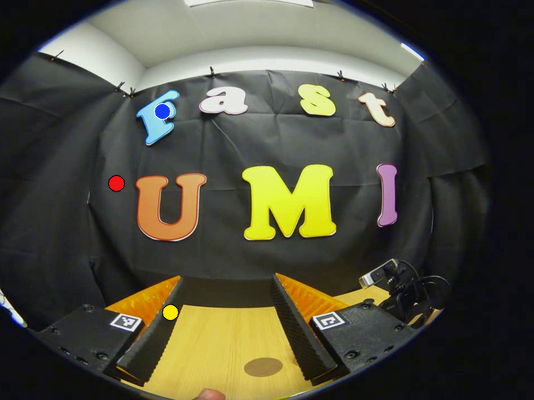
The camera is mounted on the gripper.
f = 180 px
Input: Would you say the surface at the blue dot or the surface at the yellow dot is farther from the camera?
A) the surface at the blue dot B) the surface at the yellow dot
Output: A
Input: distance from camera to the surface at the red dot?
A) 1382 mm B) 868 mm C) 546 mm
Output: C
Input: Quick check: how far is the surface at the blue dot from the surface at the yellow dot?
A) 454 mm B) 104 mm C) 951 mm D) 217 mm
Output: C
